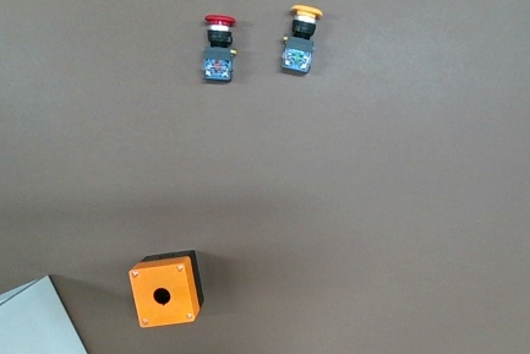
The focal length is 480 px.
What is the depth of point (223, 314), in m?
0.67
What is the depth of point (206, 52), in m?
0.58
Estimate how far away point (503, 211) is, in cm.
63.9
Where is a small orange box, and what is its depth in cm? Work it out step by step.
Location: (165, 278)
Edges: (134, 295), (200, 283)
Span in the image = sqrt((200 - 134)^2 + (295 - 283)^2) = 67 px
Real span: about 8.5 cm
Depth = focal length * real span / span in the image = 480 * 8.5 / 67 = 60.9 cm
